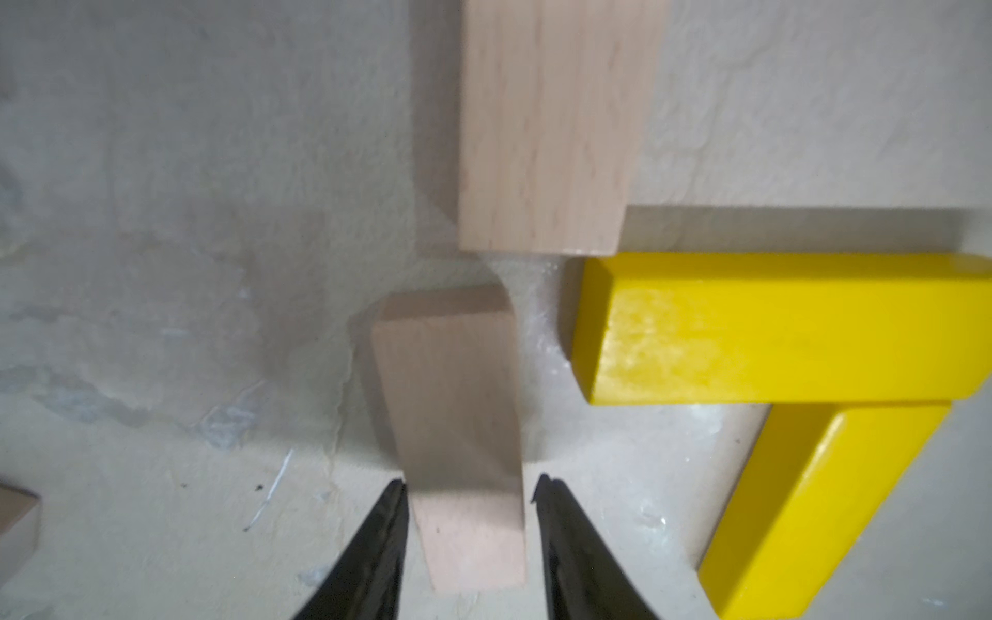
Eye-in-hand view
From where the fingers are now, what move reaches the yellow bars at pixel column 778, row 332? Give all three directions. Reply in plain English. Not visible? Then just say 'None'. Estimate: 0.060 meters to the right, 0.051 meters up and 0.002 meters back.
